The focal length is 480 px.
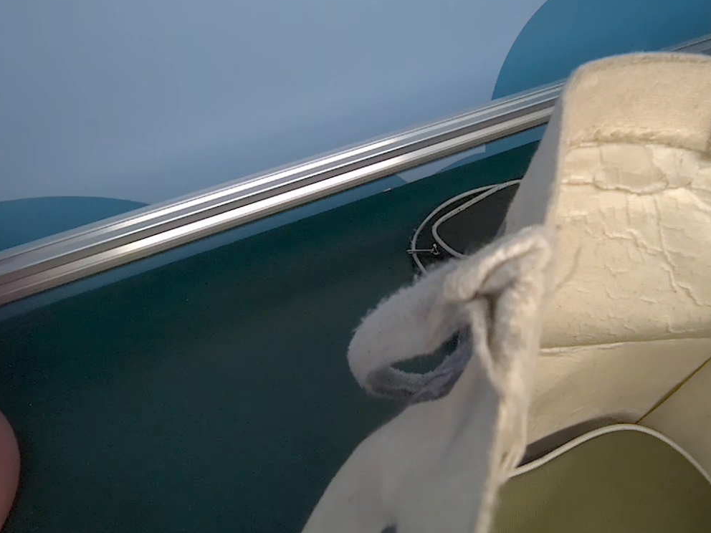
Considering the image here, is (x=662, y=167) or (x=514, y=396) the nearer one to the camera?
(x=514, y=396)

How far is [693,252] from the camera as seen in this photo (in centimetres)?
17.9

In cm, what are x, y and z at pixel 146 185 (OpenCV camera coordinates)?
(-20.2, -7.5, 49.8)

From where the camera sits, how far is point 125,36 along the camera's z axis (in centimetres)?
40.7

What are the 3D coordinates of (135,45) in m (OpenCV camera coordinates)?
(-0.178, -0.171, 0.414)

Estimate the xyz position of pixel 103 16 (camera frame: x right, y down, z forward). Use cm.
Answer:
(-19.3, -18.3, 39.3)

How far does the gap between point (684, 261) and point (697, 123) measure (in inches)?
2.34

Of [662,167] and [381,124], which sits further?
[381,124]

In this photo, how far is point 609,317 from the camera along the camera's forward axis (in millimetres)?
208

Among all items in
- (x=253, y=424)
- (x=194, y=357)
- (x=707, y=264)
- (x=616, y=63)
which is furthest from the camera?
(x=194, y=357)

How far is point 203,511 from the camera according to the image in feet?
1.181

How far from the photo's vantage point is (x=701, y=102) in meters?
0.143

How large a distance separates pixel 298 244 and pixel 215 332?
0.116 m

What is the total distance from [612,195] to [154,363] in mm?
391

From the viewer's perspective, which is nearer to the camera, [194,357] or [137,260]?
[194,357]

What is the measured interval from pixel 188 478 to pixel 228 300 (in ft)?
0.495

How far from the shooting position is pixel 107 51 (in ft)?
1.345

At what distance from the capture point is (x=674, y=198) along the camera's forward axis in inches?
6.47

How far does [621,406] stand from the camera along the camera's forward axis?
0.285 m

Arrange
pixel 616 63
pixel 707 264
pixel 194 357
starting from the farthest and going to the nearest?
pixel 194 357
pixel 707 264
pixel 616 63

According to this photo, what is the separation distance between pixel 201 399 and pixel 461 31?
42.6cm

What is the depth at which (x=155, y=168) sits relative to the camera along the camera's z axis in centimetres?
49.0

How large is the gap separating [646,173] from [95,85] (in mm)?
427
